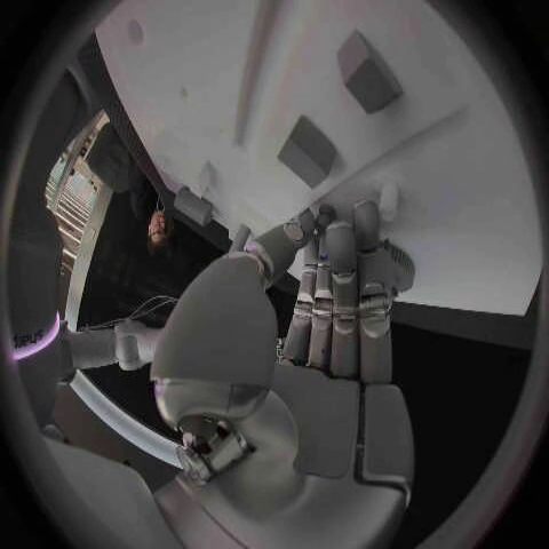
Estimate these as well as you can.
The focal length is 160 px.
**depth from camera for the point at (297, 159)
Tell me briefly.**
In this image, the depth of the point at (297, 159) is roughly 2.2 inches.

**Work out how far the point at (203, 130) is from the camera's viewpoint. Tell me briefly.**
The point at (203, 130) sits 3.6 inches from the camera.

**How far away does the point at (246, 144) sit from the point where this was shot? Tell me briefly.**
The point at (246, 144) appears at a camera distance of 3.6 inches.

